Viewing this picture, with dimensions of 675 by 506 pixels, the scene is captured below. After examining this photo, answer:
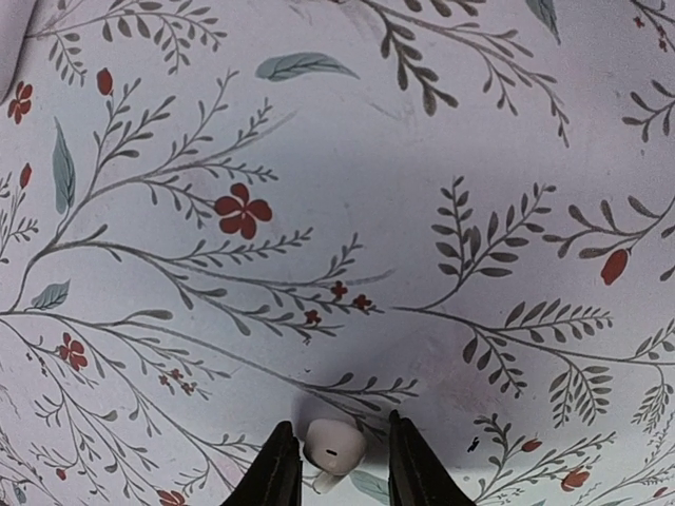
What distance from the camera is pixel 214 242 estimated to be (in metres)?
0.089

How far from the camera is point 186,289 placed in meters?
0.092

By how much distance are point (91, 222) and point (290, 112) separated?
0.070m

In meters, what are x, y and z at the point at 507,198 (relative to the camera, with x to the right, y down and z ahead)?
(0.041, -0.013, 0.080)

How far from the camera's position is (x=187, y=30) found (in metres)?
0.080

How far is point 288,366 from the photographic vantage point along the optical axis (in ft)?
0.305

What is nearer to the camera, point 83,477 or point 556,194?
point 556,194

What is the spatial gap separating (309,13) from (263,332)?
0.274 ft

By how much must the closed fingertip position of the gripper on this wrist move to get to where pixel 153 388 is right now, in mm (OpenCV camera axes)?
(-61, -8, 7)

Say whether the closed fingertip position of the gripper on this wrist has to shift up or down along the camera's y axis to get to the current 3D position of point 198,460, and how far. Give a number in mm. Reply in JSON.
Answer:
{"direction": "down", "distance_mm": 20}

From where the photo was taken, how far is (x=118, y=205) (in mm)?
91

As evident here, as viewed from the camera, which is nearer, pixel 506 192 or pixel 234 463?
pixel 506 192

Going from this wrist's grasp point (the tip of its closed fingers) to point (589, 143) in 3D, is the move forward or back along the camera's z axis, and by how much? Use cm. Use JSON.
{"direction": "back", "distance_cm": 1.9}

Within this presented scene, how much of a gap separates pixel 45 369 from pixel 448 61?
176mm

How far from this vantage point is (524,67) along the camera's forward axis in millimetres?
74

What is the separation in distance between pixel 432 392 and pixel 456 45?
9.0 centimetres

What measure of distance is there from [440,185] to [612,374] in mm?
81

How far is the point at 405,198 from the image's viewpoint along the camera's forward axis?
0.083m

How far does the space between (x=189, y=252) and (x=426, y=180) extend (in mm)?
63

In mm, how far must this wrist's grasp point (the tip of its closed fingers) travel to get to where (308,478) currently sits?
25

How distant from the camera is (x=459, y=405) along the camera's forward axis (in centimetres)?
9.0

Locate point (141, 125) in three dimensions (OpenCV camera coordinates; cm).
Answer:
(-5.5, -3.5, 8.6)

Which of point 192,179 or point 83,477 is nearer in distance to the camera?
point 192,179

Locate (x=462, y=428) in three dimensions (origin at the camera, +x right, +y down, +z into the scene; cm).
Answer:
(3.6, 5.2, 9.1)

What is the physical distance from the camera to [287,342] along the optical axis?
0.092m
